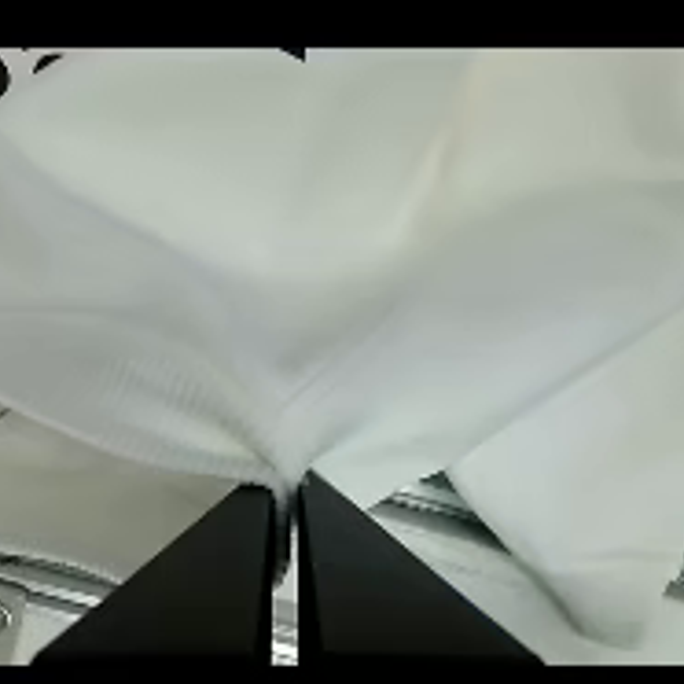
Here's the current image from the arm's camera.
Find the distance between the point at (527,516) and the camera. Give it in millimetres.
423 millimetres

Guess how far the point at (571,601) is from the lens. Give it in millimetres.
438 millimetres

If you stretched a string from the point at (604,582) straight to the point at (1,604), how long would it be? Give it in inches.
12.4 inches

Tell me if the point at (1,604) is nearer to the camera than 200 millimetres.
nope

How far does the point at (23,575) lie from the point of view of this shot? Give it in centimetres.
42.6 centimetres

